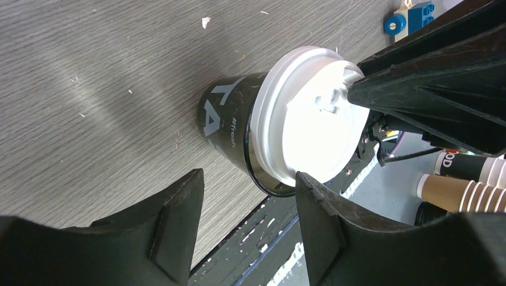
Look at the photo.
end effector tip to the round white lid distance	4.5 centimetres
